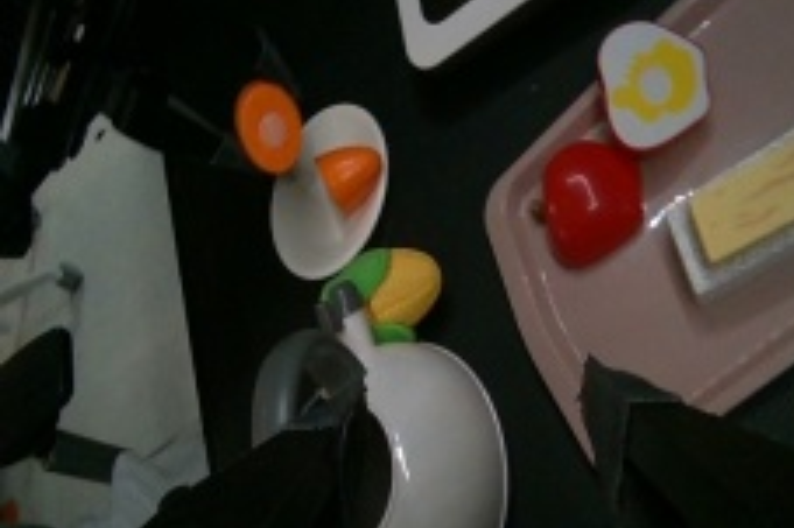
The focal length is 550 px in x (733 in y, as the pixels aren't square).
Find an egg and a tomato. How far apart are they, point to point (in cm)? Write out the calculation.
Egg: at (648, 78), depth ≈ 27.7 cm
Tomato: at (592, 201), depth ≈ 28.2 cm
Offset across the image ≈ 5.4 cm
Depth offset = 28.2 - 27.7 = 0.5 cm
Distance = √(offset across the image² + depth offset²) = √(5.4² + 0.5²) = 5.4 cm
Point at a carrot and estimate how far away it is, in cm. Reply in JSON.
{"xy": [344, 173], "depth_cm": 37.1}
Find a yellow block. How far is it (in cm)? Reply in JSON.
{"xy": [788, 183], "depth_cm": 23.0}
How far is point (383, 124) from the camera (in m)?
0.385
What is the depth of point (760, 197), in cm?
23.4
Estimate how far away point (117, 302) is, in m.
1.660
